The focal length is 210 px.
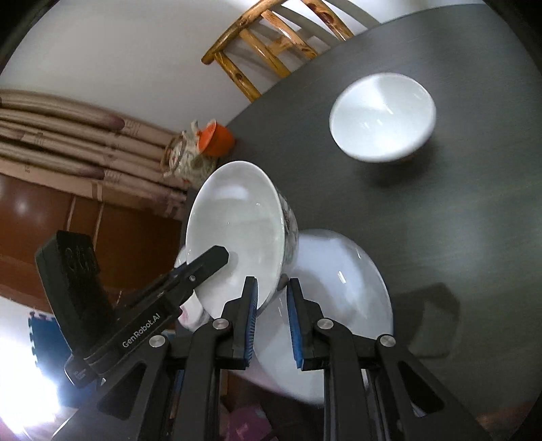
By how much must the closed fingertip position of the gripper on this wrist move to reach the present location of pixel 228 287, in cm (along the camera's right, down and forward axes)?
(-3.4, 0.9, 3.0)

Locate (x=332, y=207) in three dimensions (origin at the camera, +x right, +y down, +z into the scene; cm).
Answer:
(7.1, -2.7, 23.1)

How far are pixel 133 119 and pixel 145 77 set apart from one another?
27.7 cm

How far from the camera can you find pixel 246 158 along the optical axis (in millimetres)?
397

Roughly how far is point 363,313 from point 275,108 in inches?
15.23

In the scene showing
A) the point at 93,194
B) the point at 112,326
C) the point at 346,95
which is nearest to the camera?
the point at 112,326

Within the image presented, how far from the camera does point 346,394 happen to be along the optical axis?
0.043m

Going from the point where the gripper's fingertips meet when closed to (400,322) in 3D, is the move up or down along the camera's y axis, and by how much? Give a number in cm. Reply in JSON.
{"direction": "down", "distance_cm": 4.5}

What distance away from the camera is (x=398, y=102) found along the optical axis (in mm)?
157

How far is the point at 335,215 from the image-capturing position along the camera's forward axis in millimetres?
226

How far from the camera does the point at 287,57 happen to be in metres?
0.438

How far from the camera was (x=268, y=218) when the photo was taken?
0.158 m

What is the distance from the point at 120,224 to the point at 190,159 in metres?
0.689

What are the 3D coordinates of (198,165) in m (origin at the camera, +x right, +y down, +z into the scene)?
(-0.175, -0.158, 0.469)

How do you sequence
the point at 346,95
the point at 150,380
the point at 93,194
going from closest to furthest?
1. the point at 150,380
2. the point at 346,95
3. the point at 93,194

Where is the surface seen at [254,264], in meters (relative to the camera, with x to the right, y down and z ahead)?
(-0.013, 0.027, 0.168)

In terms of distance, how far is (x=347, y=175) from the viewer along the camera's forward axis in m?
0.223

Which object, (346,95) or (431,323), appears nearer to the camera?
(431,323)

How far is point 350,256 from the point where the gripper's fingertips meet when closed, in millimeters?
62

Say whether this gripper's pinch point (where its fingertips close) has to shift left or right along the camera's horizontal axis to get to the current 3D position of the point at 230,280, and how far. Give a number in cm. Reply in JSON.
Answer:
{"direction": "left", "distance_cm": 3.4}

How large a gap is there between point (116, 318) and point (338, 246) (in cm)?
18.9

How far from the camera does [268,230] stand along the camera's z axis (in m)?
0.162

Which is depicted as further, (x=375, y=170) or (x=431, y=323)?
(x=375, y=170)

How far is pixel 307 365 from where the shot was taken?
6.4 cm

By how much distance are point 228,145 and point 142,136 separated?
62.5 centimetres

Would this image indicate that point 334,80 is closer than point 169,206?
Yes

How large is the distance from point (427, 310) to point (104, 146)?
3.592ft
